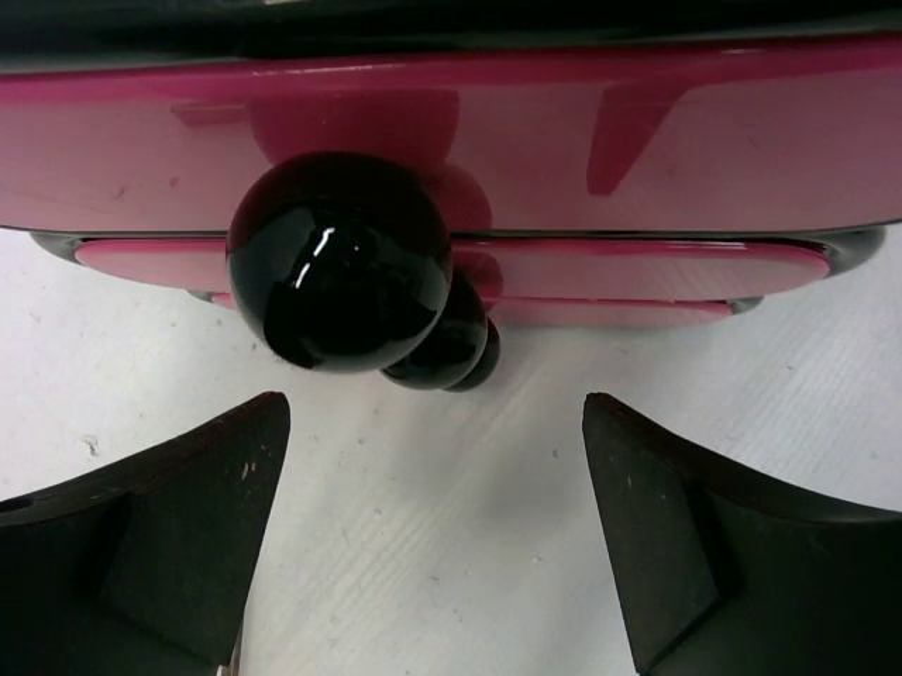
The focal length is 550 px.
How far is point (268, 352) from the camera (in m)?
0.237
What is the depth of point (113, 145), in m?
0.072
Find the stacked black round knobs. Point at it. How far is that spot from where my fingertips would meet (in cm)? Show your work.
Where the fingertips would meet: pixel (433, 406), depth ≈ 14.9 cm
Stacked black round knobs: pixel (337, 261), depth ≈ 6.8 cm
Ahead = object depth - fingertip depth = 6.8 - 14.9 = -8.1 cm
Right of the fingertips ≈ -0.9 cm
Down from the fingertips ≈ -2.7 cm
Distance = √(ahead² + right² + down²) = √((-8.1)² + (-0.9)² + (-2.7)²) = 8.6 cm
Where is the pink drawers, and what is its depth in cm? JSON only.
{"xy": [634, 140], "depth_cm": 6.5}
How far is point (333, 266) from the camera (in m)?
0.068
